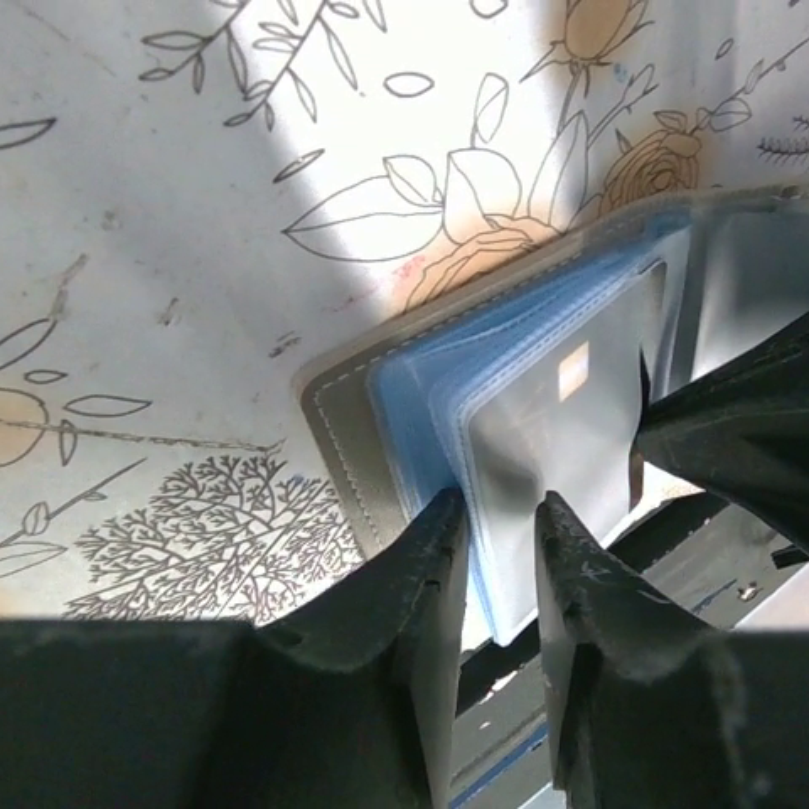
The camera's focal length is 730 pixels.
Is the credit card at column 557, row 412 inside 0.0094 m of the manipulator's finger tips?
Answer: nope
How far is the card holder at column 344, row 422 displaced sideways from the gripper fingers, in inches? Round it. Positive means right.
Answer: -1
